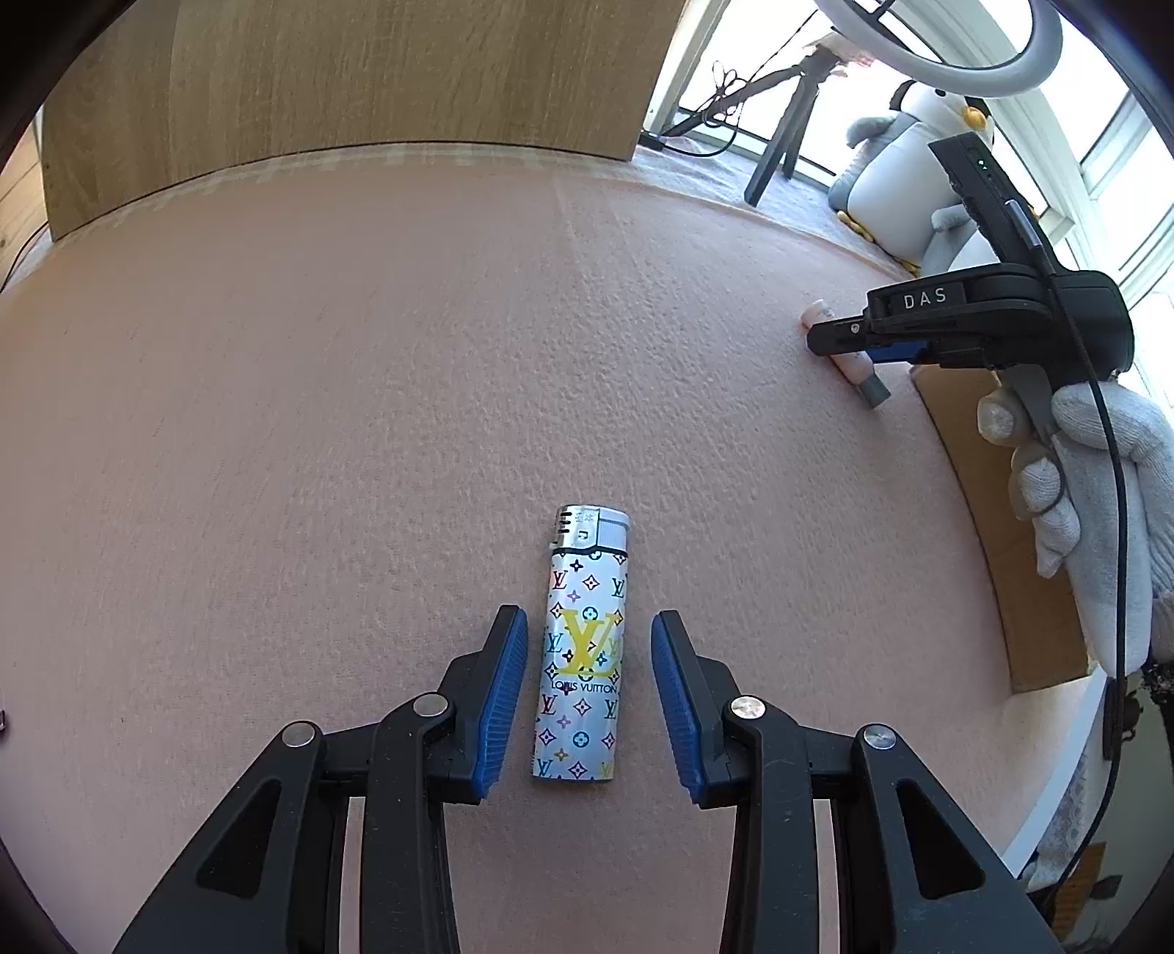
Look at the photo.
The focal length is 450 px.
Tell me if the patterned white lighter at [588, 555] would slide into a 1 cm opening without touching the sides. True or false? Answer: False
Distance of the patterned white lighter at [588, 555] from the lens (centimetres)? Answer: ~13.0 cm
